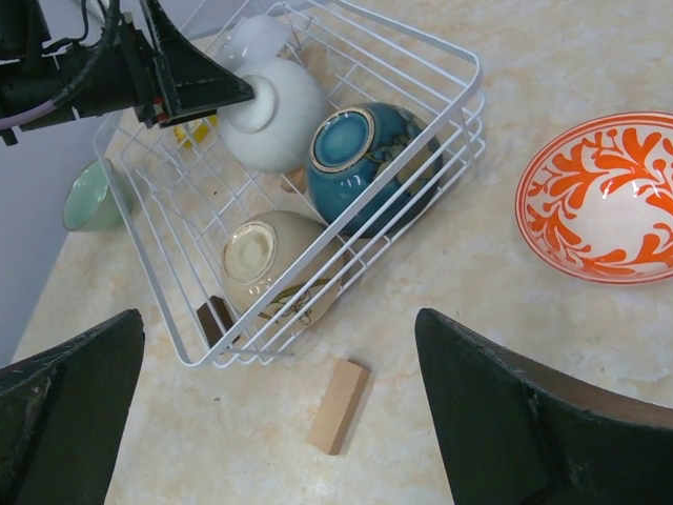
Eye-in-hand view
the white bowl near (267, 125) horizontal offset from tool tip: left 0.018m
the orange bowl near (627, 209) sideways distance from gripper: right 0.236m
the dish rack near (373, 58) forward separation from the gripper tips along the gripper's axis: 0.416m
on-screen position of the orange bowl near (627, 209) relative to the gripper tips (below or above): above
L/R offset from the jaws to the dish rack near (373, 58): right 0.097m
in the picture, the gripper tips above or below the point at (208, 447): above
